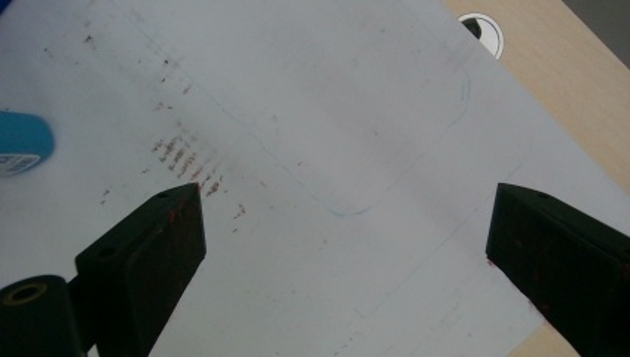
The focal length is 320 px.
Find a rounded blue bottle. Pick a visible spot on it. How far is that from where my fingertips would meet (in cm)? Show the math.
Where the fingertips would meet: at (340, 197), depth ≈ 11.2 cm
Rounded blue bottle: at (27, 143), depth ≈ 27.1 cm
Ahead = object depth − fingertip depth = 27.1 − 11.2 = 15.9 cm
Right of the fingertips ≈ -25.2 cm
Down from the fingertips ≈ -3.6 cm
Straight-line distance = √(ahead² + right² + down²) = √(15.9² + (-25.2)² + (-3.6)²) = 30.0 cm
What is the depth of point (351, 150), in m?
0.283
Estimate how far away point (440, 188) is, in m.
0.283
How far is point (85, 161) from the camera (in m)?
0.299
